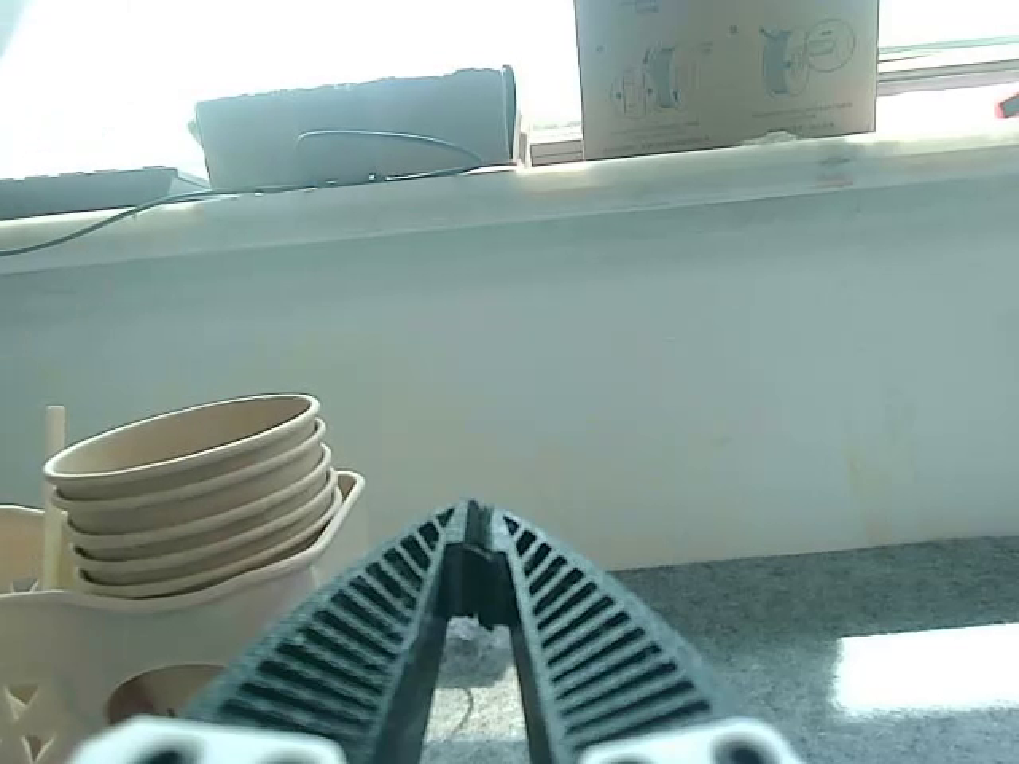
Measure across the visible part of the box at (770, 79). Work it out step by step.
True size: about 18.8 cm
Edge pixels: (580, 79), (876, 79)
Size in pixels = 876 - 580 = 296 px
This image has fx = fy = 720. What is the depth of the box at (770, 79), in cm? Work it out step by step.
Depth = focal length * true size / size in pixels = 720 * 18.8 / 296 = 45.7 cm
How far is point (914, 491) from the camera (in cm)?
49.3
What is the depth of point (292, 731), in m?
0.077
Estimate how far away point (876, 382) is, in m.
0.477
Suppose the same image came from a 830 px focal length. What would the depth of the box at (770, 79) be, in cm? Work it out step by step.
Depth = focal length * true size / size in pixels = 830 * 18.8 / 296 = 52.7 cm
